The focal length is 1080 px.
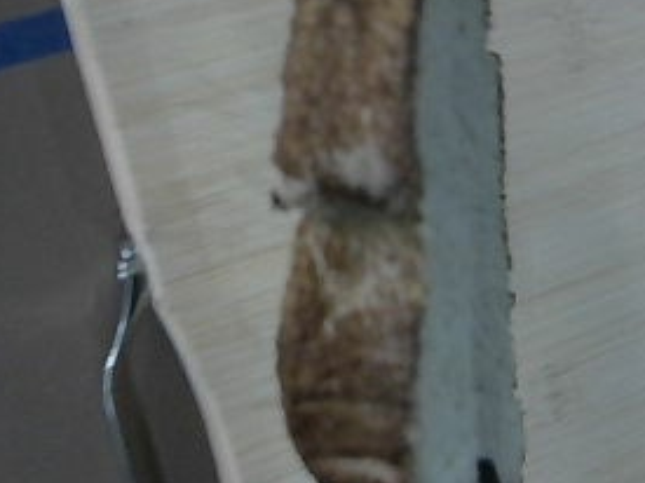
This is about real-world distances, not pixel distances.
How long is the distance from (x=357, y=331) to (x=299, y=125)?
24 millimetres

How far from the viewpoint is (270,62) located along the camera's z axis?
0.252 m

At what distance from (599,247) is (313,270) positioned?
18.3 cm

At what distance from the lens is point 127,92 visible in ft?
0.796

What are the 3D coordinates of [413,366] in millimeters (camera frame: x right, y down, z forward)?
(10, 14, 124)

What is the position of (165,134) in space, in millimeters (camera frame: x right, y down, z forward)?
(-36, -24, 248)

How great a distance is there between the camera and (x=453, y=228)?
0.442 feet

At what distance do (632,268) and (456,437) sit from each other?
174 millimetres

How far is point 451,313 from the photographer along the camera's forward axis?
134 mm

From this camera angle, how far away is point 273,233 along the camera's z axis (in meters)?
0.262

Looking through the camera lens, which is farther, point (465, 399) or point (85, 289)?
point (85, 289)

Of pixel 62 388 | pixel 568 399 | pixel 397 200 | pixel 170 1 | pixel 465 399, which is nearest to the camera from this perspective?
pixel 397 200

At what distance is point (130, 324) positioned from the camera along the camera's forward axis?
0.265 meters

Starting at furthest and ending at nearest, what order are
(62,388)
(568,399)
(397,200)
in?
1. (568,399)
2. (62,388)
3. (397,200)

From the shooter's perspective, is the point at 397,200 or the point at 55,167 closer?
the point at 397,200

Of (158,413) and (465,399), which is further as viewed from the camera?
(158,413)

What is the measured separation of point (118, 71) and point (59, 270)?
0.050 meters

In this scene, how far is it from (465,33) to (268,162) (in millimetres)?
129

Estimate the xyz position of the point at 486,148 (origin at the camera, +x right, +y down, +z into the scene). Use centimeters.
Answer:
(2.2, -1.3, 14.7)

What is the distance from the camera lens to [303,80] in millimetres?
121

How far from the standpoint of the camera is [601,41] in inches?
11.11

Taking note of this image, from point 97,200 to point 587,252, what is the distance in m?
0.129

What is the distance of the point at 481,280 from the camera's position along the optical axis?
14.9 centimetres
